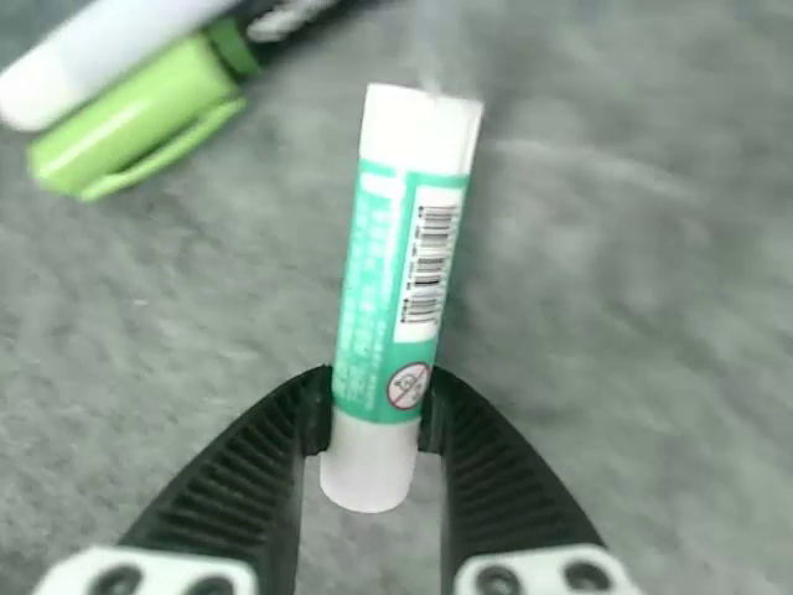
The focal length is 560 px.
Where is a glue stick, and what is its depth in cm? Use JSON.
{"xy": [419, 135], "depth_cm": 9.1}
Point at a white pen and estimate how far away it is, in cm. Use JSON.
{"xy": [112, 36], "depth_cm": 9.9}
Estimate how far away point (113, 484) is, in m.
0.14
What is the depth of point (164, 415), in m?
0.14
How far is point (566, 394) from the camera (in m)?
0.13
